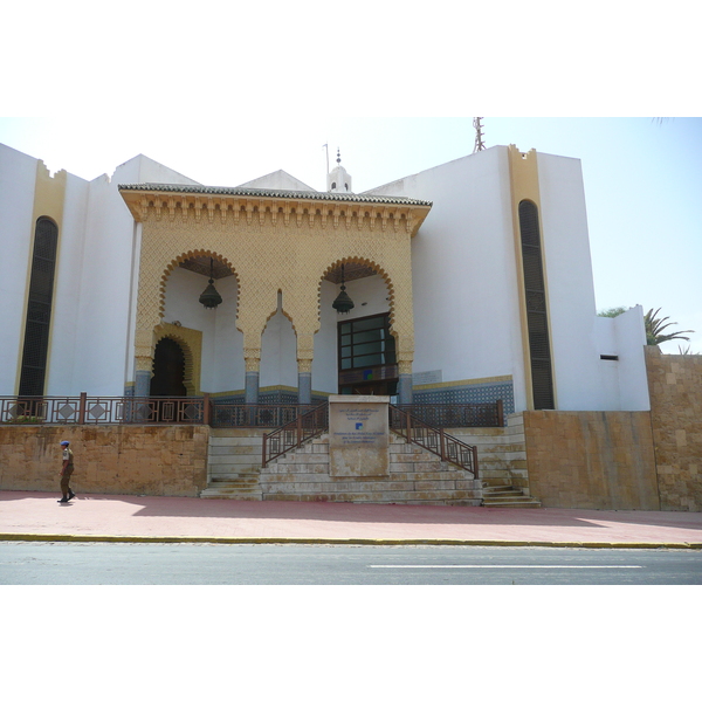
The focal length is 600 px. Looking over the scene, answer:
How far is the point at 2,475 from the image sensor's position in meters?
12.4

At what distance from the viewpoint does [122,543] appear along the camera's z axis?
7719 mm

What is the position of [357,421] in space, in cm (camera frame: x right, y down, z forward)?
(14, 151, 1273)

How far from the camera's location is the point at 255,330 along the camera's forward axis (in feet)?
49.6

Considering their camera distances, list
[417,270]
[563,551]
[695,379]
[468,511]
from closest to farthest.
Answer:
[563,551], [468,511], [695,379], [417,270]

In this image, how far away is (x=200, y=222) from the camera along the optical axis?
1551cm

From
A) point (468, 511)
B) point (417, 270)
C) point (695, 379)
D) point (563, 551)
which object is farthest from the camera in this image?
point (417, 270)

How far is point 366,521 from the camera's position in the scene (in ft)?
32.5

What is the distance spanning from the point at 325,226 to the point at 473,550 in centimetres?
1047

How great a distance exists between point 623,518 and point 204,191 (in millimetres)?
12238

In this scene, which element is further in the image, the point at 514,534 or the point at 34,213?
the point at 34,213

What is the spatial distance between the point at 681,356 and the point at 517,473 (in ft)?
17.5

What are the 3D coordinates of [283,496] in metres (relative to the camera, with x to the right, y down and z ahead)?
(-1.38, 2.99, 12.20)

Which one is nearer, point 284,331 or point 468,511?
point 468,511

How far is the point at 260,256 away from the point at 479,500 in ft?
26.6

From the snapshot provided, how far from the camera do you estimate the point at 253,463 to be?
13297 millimetres

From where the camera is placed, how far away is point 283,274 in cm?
1554

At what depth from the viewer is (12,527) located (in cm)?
823

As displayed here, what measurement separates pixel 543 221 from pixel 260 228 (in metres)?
7.76

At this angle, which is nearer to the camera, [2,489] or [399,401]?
[2,489]

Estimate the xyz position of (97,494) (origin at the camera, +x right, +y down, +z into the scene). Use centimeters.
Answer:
(-522, 295, 1226)

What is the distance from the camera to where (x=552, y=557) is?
7195 mm

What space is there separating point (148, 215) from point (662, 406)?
13774mm
